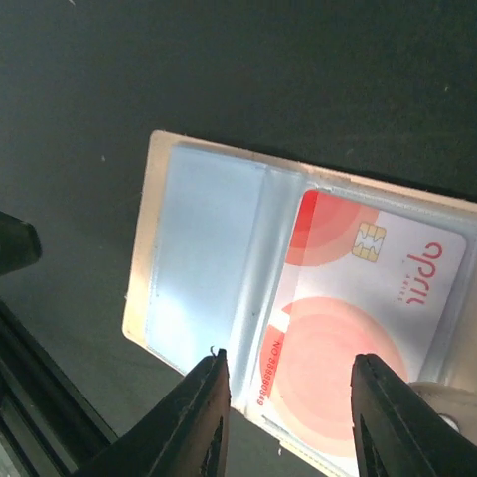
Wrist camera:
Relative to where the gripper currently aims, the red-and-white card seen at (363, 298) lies 0.9 in to the right and 0.0 in up.
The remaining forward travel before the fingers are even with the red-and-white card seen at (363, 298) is 1.3 in.
